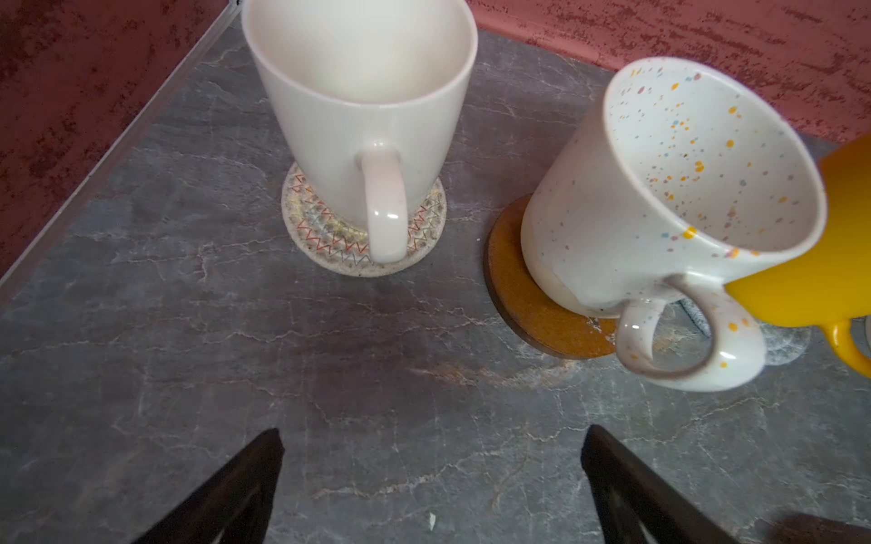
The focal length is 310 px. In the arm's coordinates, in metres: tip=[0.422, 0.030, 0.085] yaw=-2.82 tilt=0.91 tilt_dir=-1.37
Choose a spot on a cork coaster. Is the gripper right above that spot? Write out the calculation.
Cork coaster: pixel (560, 333)
Spot straight below the gripper: (411, 434)
Gap right in the picture: about 0.086 m
Gap up in the picture: about 0.049 m
Picture right, in the arm's axes = (cos(yaw), sin(yaw)) = (cos(-2.82), sin(-2.82)) = (-0.949, -0.316)
Picture up, in the arm's axes = (-sin(yaw), cos(yaw)) = (0.316, -0.949)
Move = gap right * picture right + gap up * picture up = 0.086 * (-0.949, -0.316) + 0.049 * (0.316, -0.949) = (-0.066, -0.074) m
New position = tip + move = (0.422, 0.030) + (-0.066, -0.074) = (0.356, -0.044) m
Length of the move = sqrt((-0.066)^2 + (-0.074)^2) = 0.099 m
Lined up (within 0.02 m)? 0.099 >= 0.02, so no
